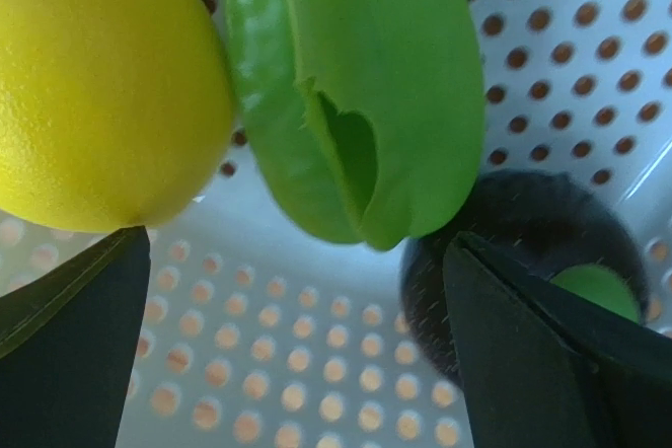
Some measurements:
the green pod horizontal offset from tool tip - 0.013 m right.
the green pod along-axis offset from the jaw tips - 0.023 m.
finger-to-yellow lemon gap - 0.064 m.
